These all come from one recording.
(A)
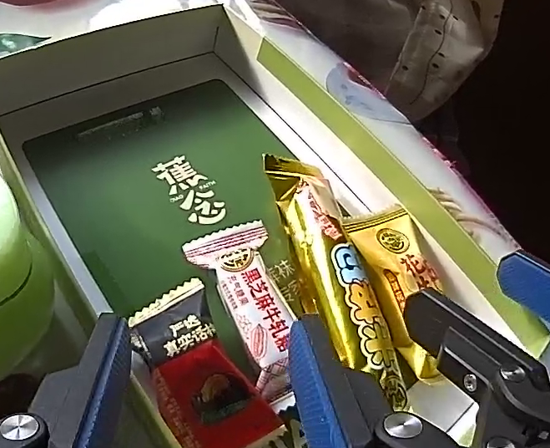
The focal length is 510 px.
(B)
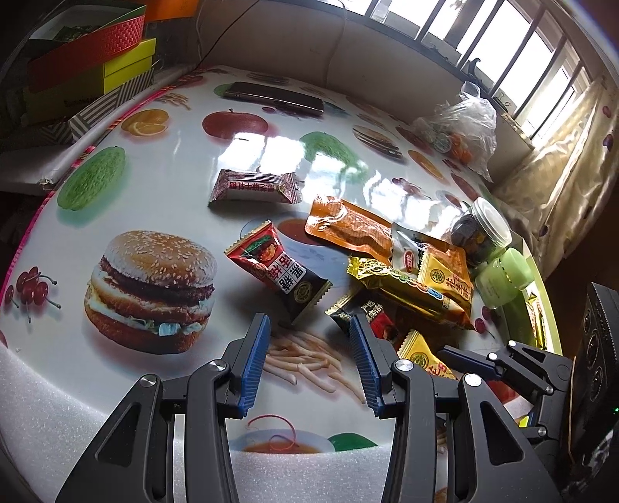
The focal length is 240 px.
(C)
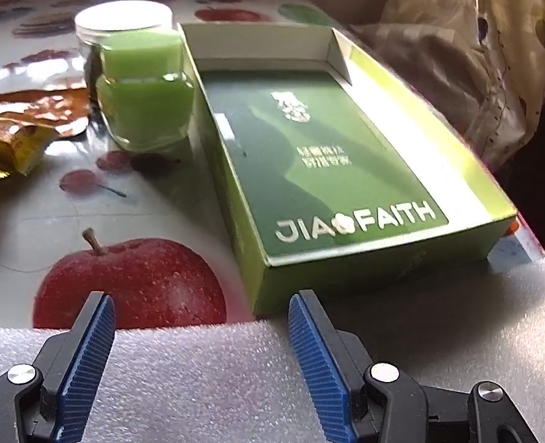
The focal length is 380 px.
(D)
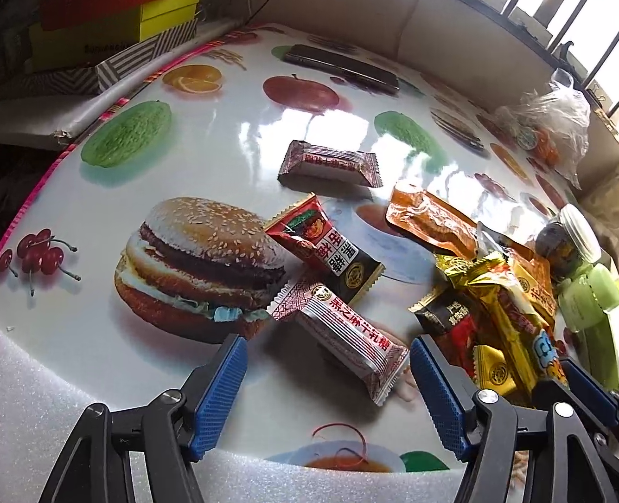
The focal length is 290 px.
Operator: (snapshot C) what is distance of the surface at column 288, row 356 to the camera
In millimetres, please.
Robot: About 141 millimetres
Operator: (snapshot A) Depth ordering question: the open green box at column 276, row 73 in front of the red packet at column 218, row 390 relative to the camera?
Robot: No
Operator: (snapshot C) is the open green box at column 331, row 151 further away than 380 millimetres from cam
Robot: No
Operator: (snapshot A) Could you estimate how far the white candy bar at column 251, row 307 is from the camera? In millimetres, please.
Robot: About 183 millimetres
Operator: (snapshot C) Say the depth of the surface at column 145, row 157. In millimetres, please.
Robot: About 210 millimetres
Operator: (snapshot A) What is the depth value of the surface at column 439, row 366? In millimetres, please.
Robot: About 143 millimetres
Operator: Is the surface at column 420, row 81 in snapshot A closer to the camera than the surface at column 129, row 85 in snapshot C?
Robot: No
